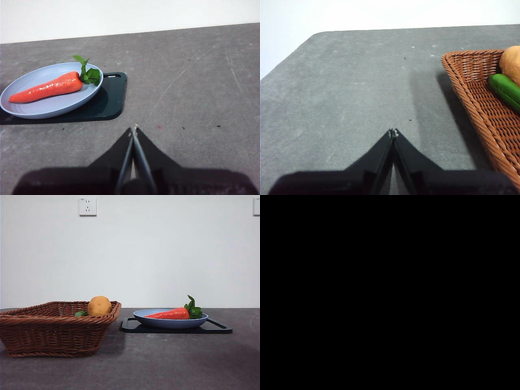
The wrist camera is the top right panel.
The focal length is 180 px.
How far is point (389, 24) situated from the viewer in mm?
715

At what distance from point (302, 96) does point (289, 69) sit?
0.147 metres

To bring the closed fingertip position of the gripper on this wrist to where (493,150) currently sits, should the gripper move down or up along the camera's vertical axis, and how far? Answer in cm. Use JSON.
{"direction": "down", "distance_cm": 2.5}

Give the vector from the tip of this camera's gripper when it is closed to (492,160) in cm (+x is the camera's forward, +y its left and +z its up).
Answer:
(7.8, -11.3, -4.4)

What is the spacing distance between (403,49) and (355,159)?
0.384m

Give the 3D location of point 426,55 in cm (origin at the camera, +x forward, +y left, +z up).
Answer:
(50.9, -9.2, 11.5)

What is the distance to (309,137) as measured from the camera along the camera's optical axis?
0.921 ft

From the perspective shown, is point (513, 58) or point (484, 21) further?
point (484, 21)

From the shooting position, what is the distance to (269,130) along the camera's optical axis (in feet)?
0.971

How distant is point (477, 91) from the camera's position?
1.128ft

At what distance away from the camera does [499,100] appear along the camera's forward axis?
1.037 ft

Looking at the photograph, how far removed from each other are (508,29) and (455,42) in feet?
0.807

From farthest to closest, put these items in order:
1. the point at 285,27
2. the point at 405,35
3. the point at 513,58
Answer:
the point at 285,27, the point at 405,35, the point at 513,58

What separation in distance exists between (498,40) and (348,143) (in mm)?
559

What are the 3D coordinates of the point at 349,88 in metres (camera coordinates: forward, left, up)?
(0.388, 0.092, 0.020)

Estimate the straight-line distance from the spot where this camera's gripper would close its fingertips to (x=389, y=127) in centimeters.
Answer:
16.1

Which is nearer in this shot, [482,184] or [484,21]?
[482,184]

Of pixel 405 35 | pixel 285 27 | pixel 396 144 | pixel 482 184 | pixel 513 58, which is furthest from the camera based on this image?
pixel 285 27

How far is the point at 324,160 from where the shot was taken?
0.807 feet

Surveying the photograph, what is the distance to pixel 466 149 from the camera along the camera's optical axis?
25.2 centimetres

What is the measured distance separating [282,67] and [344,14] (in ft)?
1.081

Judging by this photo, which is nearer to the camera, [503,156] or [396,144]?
[396,144]

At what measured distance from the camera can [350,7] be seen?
2.225 ft

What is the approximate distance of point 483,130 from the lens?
7.83 inches

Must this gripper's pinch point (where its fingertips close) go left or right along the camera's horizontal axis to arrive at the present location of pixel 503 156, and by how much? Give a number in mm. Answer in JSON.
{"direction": "right", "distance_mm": 105}

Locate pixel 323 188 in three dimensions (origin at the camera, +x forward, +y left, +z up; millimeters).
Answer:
(52, 19, -25)

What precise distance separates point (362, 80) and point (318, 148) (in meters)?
0.192
